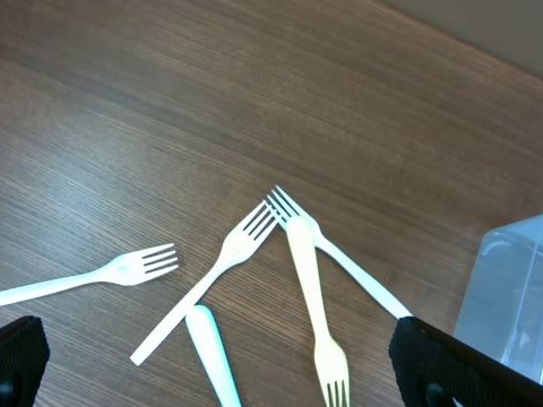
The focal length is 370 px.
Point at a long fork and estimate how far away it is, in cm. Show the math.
Position in the image: (248, 235)
Edge pixels: (141, 342), (271, 213)
Size in the image = sqrt((271 - 141)^2 + (342 - 213)^2) = 183 px
Physical size ≈ 15.6 cm
Distance = focal length * physical size / size in the image = 370 * 15.6 / 183 = 31.5 cm
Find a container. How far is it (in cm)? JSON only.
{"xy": [519, 323], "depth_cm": 26.0}
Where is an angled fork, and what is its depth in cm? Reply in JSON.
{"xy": [135, 267], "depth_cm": 30.9}
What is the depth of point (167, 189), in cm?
33.5
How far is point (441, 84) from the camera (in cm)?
39.8
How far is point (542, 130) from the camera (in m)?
0.393
